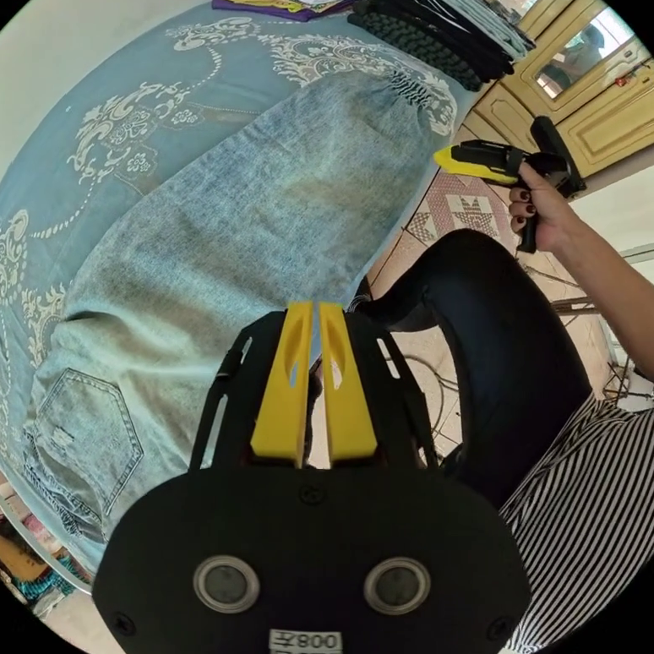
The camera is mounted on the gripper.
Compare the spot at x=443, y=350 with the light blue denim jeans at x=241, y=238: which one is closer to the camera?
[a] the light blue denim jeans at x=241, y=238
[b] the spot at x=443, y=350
[a] the light blue denim jeans at x=241, y=238
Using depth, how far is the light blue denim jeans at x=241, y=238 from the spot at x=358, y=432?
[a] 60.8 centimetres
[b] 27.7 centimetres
[b] 27.7 centimetres
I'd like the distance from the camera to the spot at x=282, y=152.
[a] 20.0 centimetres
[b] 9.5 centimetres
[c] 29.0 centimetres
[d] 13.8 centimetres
[c] 29.0 centimetres
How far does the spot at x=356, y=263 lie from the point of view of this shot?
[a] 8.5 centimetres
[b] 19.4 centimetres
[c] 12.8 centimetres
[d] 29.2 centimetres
[d] 29.2 centimetres
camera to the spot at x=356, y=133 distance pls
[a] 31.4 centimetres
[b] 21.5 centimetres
[a] 31.4 centimetres
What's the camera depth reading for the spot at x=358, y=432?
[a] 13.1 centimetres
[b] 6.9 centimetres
[b] 6.9 centimetres
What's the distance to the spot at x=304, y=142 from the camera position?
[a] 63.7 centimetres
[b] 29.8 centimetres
[b] 29.8 centimetres
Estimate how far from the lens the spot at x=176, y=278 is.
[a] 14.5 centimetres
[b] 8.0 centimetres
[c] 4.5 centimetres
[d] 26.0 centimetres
[d] 26.0 centimetres
